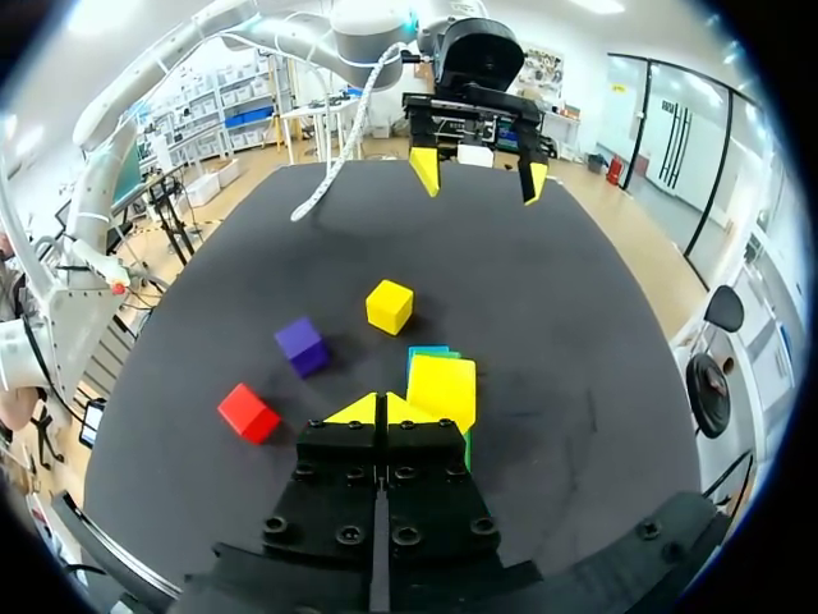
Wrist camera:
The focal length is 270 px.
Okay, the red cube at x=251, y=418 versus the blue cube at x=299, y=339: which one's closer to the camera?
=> the red cube
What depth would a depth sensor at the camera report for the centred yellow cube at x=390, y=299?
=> 0.226 m
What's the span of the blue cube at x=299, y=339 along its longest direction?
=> 0.042 m
